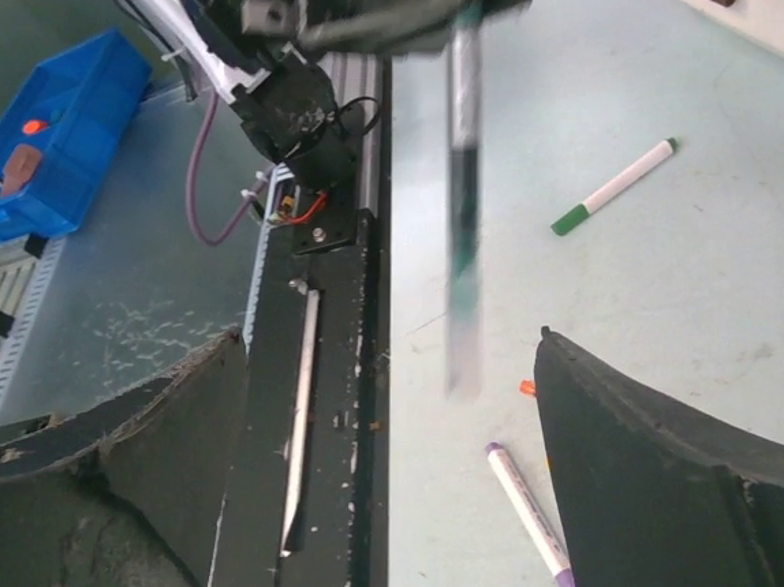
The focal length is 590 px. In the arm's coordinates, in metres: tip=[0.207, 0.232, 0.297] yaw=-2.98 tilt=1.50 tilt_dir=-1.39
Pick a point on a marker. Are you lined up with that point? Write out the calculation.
Marker: at (586, 208)
Going straight down, the gripper lands at: (569, 543)
Offset right in the image ≈ 0.058 m
Offset up in the image ≈ 0.249 m
Image right, in the arm's axes = (cos(yaw), sin(yaw)) = (cos(-2.98), sin(-2.98)) = (-0.987, -0.161)
Image up, in the arm's axes = (-sin(yaw), cos(yaw)) = (0.161, -0.987)
Move = offset right * image right + offset up * image up = 0.058 * (-0.987, -0.161) + 0.249 * (0.161, -0.987) = (-0.017, -0.255) m
Goal = tip + move = (0.207, 0.232) + (-0.017, -0.255) = (0.190, -0.023) m
Distance to move = sqrt((-0.017)^2 + (-0.255)^2) = 0.256 m
Lined up (within 0.02 m)? 0.256 >= 0.02, so no
